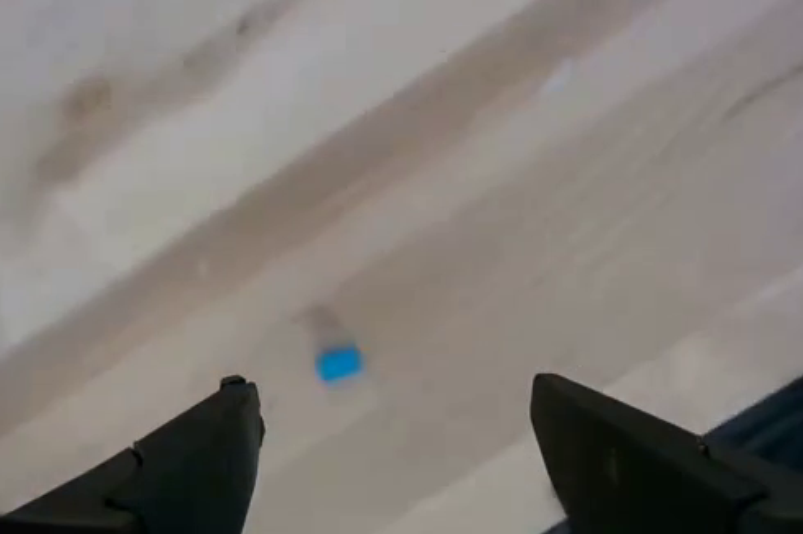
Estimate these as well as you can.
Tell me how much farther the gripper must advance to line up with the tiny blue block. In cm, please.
About 8.7 cm
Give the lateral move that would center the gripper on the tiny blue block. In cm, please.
1.2 cm to the left
